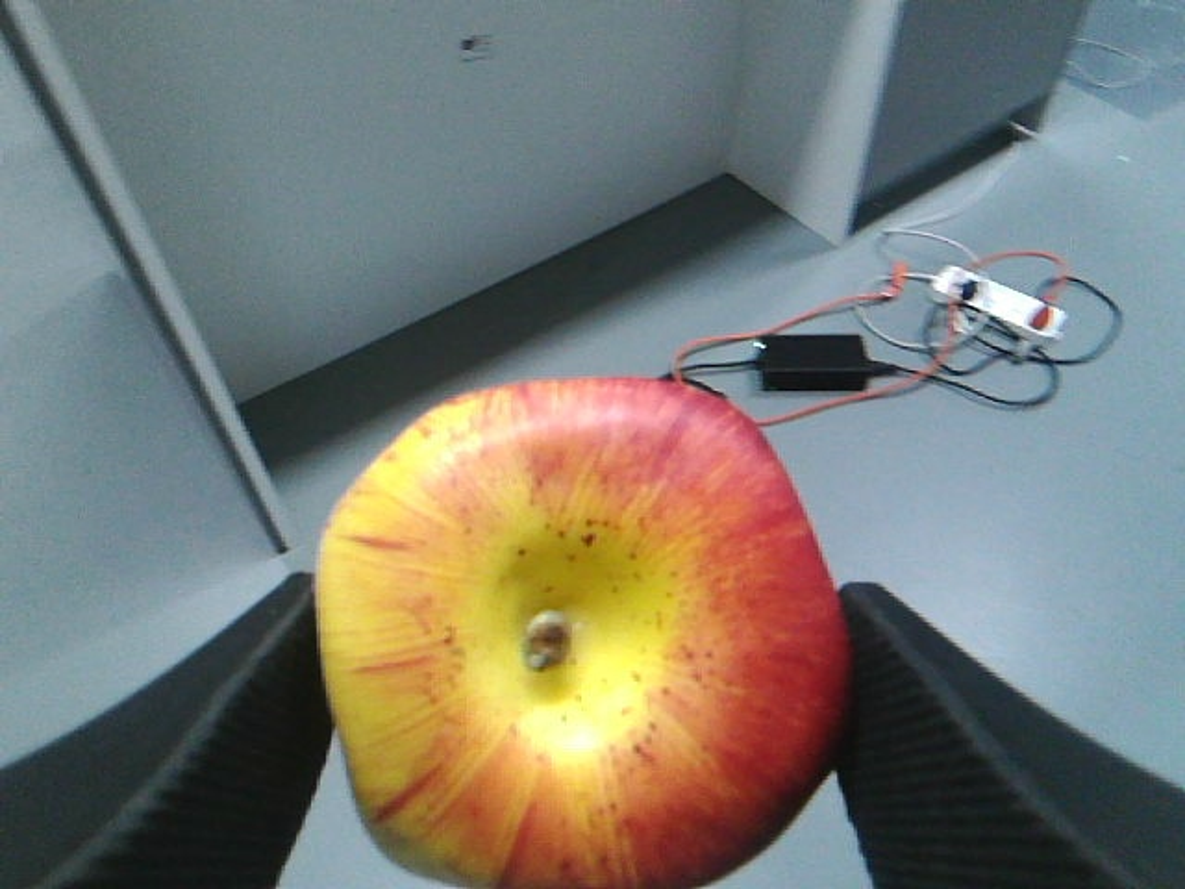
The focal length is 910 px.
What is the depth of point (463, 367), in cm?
155.5
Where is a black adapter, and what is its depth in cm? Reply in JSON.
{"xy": [797, 362], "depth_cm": 149.1}
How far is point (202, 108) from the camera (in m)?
1.167
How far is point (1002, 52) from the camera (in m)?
1.712
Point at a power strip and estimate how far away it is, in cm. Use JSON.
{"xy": [1039, 323], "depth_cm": 157.3}
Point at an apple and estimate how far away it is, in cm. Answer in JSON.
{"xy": [586, 652], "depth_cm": 10.2}
